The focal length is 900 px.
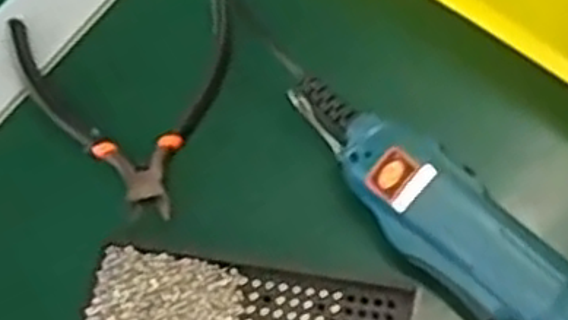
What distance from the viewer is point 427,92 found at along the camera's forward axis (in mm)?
484

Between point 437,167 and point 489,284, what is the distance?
2.16 inches

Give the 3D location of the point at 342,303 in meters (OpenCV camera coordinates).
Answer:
(0.025, 0.061, 0.384)

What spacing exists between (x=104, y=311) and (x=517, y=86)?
236 mm

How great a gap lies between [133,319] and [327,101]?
12.5 cm

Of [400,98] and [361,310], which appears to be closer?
[361,310]

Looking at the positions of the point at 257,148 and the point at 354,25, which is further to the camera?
the point at 354,25

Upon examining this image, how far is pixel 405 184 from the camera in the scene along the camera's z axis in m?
0.380

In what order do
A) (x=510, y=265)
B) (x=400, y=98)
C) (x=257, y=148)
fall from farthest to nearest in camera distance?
(x=400, y=98), (x=257, y=148), (x=510, y=265)

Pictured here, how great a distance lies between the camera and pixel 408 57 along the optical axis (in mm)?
487

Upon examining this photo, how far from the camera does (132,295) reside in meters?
0.382

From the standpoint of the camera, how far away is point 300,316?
15.10 inches

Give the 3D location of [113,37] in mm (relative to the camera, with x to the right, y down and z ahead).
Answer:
(-83, -60, 469)

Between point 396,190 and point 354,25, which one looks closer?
point 396,190

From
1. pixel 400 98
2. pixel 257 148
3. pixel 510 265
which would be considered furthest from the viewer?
pixel 400 98

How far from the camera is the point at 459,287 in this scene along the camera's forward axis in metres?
0.378

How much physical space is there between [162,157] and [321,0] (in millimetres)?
133

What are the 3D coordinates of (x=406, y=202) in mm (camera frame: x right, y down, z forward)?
(52, 18, 382)

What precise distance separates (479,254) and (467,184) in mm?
31

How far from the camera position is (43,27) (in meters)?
0.455

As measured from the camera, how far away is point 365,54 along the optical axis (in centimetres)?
49.0

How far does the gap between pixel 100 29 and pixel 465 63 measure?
7.32 inches

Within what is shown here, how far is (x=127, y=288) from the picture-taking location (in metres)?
0.384
